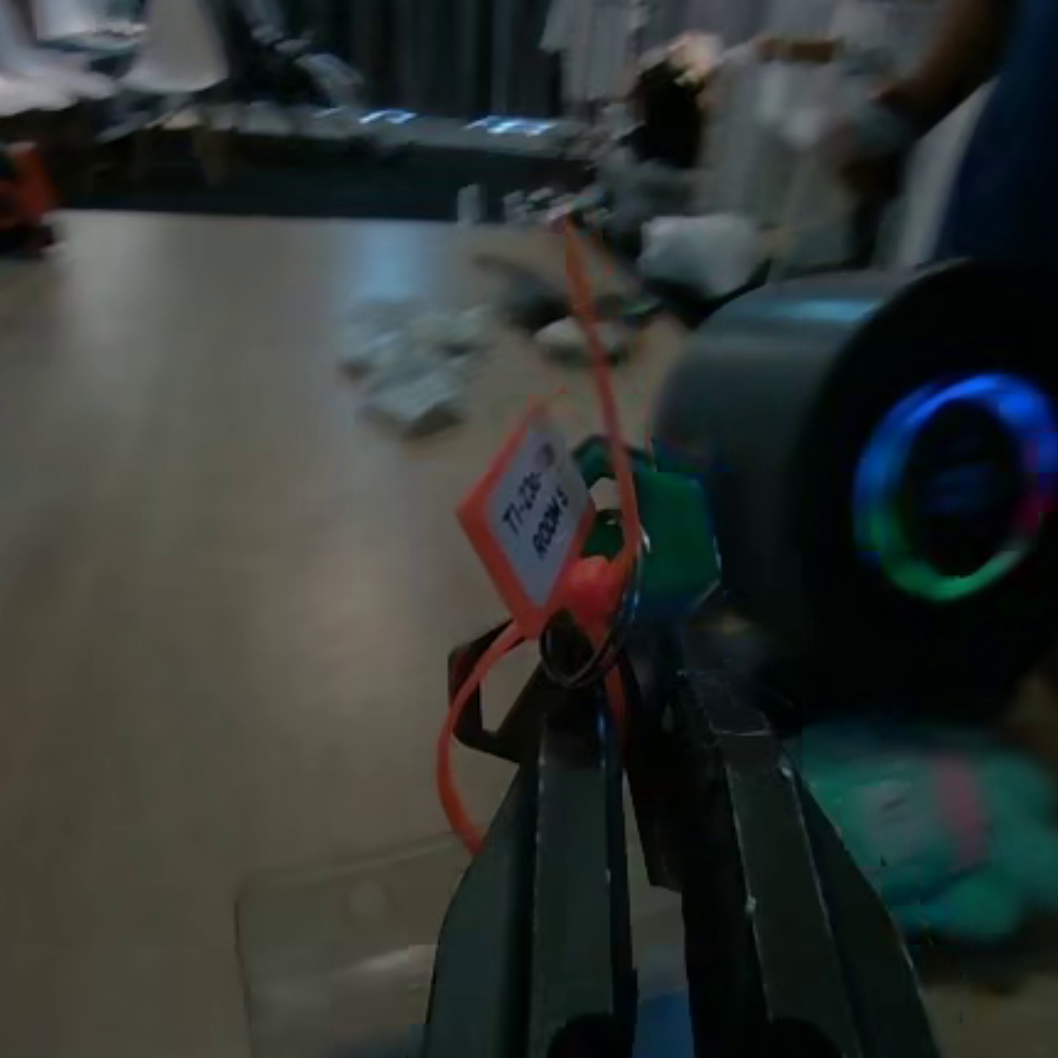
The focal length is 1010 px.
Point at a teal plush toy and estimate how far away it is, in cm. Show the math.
Position in the image: (941, 813)
Endpoints: (902, 727), (1002, 935)
Size in pixels = √((1002 − 902)² + (935 − 727)²) = 231 px
Physical size ≈ 7.2 cm
Distance from the camera = focal length × physical size ÷ size in pixels = 1010 × 7.2 ÷ 231 = 31.5 cm
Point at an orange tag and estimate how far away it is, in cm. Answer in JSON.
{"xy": [525, 515], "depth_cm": 10.1}
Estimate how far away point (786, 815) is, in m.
0.083
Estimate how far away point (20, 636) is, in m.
0.408
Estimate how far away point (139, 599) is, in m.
0.436
